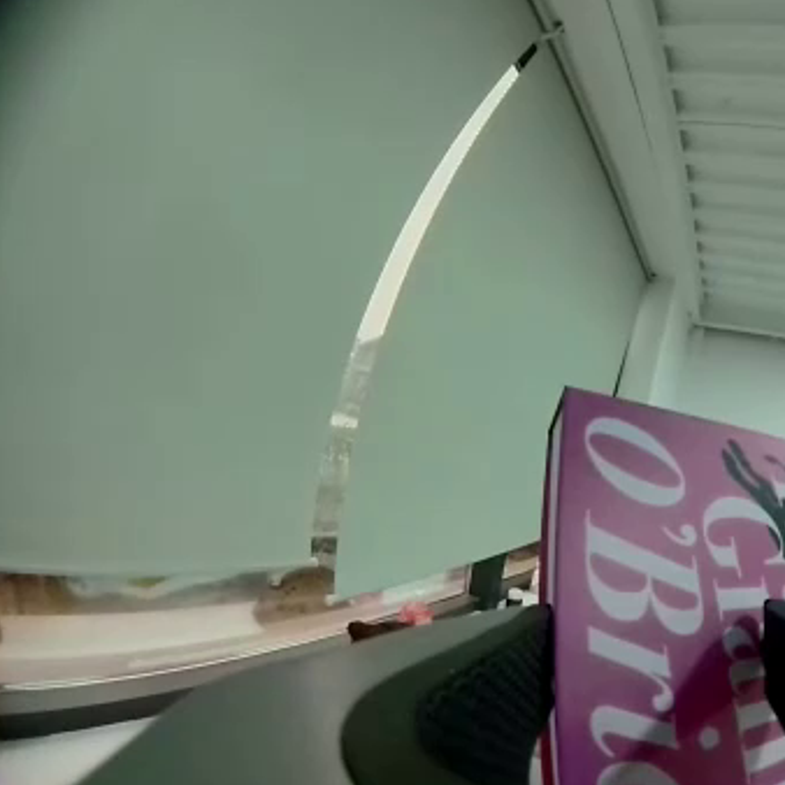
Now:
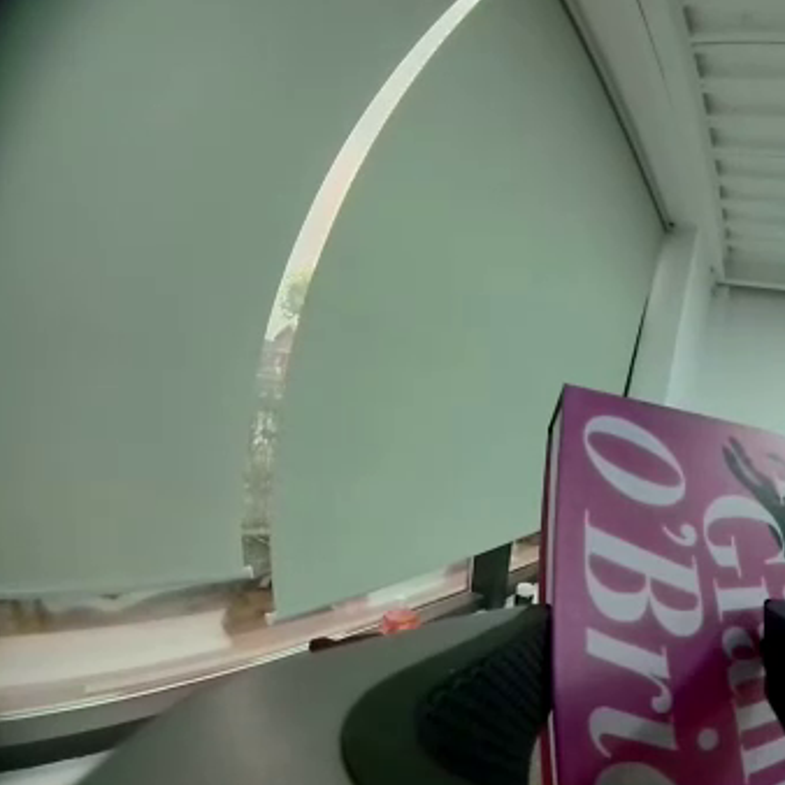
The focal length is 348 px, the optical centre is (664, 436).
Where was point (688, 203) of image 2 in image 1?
[669, 257]
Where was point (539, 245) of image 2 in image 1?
[542, 305]
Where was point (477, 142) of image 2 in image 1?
[498, 225]
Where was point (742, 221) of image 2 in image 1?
[716, 273]
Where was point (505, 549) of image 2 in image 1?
[499, 558]
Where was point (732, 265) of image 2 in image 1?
[707, 310]
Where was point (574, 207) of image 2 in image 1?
[571, 270]
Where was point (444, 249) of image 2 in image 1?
[472, 315]
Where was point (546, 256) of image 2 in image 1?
[547, 314]
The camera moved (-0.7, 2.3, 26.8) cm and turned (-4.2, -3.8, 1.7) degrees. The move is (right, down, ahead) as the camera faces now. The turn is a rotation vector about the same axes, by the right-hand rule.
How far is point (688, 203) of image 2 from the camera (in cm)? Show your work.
Match in image 1: (669, 257)
Lens distortion: too large to triangulate
Estimated depth ≈ 193.6 cm
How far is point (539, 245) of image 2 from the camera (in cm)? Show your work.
Match in image 1: (542, 305)
Lens distortion: too large to triangulate
Estimated depth ≈ 103.5 cm
